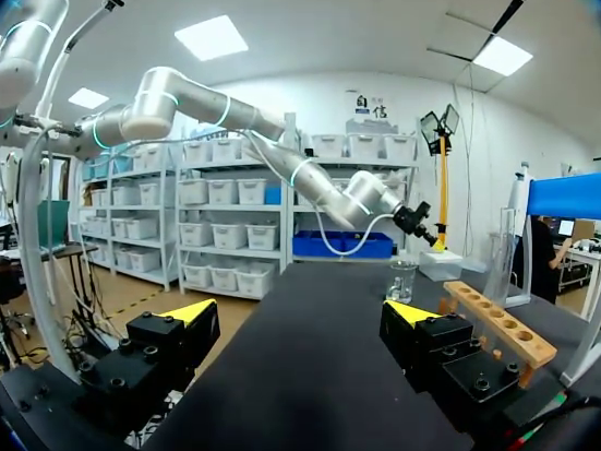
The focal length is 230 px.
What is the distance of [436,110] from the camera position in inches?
84.92

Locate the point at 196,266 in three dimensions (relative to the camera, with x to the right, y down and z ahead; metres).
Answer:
(-1.063, 0.428, 2.175)

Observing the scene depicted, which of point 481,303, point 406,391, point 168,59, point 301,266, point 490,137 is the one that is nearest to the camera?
point 406,391

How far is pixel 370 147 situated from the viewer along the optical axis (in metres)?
1.870

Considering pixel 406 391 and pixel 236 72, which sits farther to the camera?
pixel 236 72

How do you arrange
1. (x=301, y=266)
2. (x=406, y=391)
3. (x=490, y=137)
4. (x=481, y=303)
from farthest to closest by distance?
(x=490, y=137)
(x=301, y=266)
(x=481, y=303)
(x=406, y=391)

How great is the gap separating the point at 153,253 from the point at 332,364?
297.0 cm

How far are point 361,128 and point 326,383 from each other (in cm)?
252.5

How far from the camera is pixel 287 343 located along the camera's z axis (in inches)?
12.21

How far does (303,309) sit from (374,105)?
8.331 ft

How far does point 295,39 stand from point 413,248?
2.442 m

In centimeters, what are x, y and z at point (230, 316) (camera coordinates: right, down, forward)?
(-60.6, 78.8, 183.1)

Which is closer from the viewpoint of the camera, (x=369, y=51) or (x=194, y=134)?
(x=369, y=51)

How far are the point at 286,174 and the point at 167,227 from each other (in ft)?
7.722

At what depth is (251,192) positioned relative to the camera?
6.770 feet

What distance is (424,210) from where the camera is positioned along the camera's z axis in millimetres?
630

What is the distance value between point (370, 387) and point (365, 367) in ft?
0.130

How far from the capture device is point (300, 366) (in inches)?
10.07

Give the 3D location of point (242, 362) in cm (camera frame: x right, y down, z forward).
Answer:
(-7.6, 17.9, 25.7)

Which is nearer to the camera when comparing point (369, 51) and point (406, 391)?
point (406, 391)

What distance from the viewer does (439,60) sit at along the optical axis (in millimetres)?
1706

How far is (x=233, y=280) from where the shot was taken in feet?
6.812

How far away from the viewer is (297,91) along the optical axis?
94.46 inches
